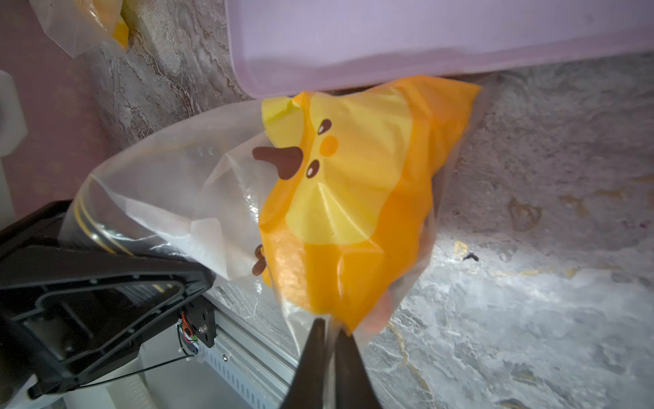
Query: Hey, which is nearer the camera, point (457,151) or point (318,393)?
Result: point (318,393)
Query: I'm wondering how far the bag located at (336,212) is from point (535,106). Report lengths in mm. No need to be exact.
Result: 103
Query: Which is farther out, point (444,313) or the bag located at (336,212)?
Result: point (444,313)
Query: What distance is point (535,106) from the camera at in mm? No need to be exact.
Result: 104
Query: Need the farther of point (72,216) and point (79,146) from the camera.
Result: point (79,146)
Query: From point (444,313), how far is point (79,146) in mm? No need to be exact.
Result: 688
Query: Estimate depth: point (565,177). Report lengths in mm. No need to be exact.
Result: 104
